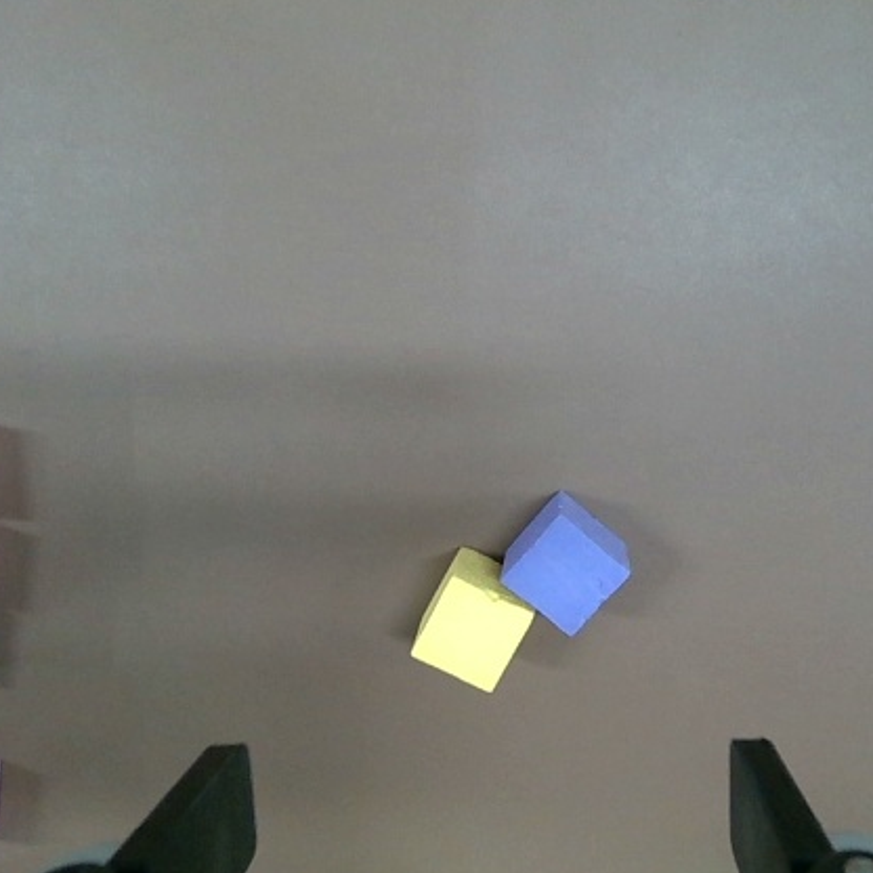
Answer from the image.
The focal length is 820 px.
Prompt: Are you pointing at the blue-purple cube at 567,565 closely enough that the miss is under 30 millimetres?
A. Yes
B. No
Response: B. No

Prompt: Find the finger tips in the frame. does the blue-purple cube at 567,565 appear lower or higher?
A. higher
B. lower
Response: A. higher

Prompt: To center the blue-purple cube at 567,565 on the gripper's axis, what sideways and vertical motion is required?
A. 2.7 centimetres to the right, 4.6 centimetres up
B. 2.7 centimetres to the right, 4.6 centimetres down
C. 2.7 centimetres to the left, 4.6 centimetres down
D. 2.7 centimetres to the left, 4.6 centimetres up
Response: B. 2.7 centimetres to the right, 4.6 centimetres down

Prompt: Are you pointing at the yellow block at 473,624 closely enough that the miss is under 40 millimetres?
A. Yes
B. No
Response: B. No

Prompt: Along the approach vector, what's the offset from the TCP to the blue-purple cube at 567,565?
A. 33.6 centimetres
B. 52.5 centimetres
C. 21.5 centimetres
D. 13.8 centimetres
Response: A. 33.6 centimetres

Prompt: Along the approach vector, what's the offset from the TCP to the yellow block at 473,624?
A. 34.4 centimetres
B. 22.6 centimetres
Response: A. 34.4 centimetres

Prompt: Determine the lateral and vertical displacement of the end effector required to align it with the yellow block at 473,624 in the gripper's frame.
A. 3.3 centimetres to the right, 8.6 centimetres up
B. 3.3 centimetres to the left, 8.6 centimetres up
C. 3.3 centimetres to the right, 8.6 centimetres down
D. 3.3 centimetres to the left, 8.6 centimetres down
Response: D. 3.3 centimetres to the left, 8.6 centimetres down

